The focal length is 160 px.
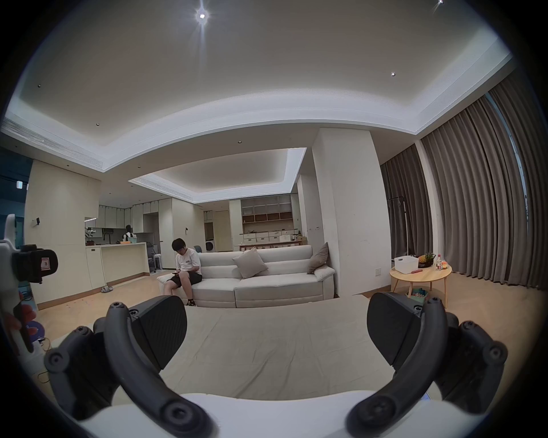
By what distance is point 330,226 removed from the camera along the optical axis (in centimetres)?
210.8

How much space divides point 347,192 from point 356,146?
2.353 ft

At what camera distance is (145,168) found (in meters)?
2.331

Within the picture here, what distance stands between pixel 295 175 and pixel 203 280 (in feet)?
11.087

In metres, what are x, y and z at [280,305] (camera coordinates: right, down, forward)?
(0.092, 1.128, 1.934)

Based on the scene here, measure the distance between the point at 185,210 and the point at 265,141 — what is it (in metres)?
4.744

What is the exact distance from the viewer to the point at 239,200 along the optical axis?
6.193 meters

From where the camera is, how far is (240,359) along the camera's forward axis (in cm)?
54.9

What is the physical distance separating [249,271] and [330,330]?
6.036ft

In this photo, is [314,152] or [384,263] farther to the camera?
[314,152]

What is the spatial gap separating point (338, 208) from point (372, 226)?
0.533 metres

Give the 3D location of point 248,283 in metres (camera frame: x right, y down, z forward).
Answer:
(-0.349, 0.896, 2.115)

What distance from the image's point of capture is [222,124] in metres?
1.858

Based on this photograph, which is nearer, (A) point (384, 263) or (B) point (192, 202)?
(A) point (384, 263)

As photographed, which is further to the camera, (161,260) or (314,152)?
(161,260)

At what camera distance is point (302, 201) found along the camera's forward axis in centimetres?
419.4

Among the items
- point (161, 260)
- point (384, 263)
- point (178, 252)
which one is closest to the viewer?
point (384, 263)

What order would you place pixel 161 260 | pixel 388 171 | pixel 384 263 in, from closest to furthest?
pixel 384 263, pixel 388 171, pixel 161 260

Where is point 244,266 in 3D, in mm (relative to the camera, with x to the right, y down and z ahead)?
(-455, 743, 2434)

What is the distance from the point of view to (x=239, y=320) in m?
0.939

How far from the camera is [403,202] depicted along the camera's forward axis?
2.772 m

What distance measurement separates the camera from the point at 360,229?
1.859 m

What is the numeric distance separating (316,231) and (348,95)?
9.996 feet
